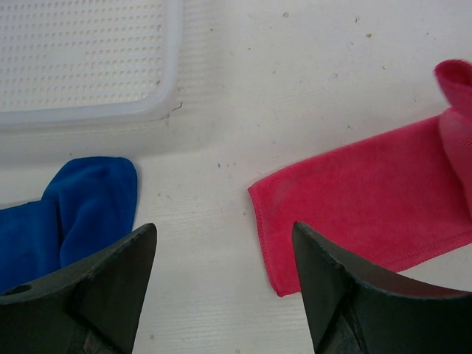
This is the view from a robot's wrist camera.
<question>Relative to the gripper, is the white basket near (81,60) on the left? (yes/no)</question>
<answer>yes</answer>
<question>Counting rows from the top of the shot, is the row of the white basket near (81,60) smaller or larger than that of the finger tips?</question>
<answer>smaller</answer>
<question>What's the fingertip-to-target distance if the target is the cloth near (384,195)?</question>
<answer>approx. 9.3 inches</answer>
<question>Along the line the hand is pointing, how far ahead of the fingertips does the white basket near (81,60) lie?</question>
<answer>approx. 11.1 inches</answer>
